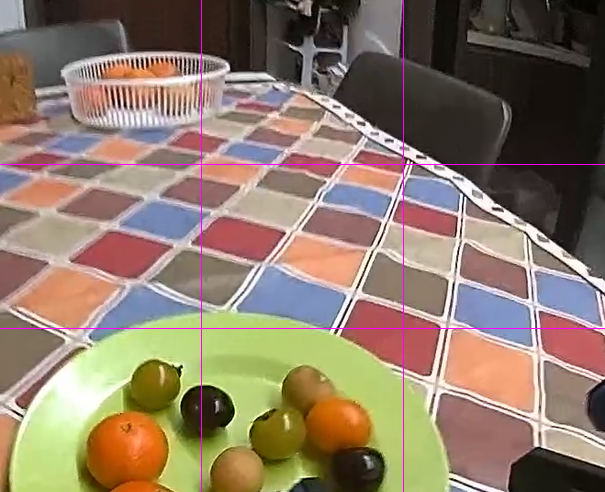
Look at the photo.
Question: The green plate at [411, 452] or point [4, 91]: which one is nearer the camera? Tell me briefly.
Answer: the green plate at [411, 452]

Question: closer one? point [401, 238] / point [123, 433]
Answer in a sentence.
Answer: Point [123, 433] sits closer.

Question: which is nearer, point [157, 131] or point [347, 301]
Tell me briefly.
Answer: Point [347, 301].

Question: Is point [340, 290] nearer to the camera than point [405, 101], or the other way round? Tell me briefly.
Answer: Should be point [340, 290].

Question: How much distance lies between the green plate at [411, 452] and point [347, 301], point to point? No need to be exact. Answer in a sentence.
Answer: My estimate is 17cm.

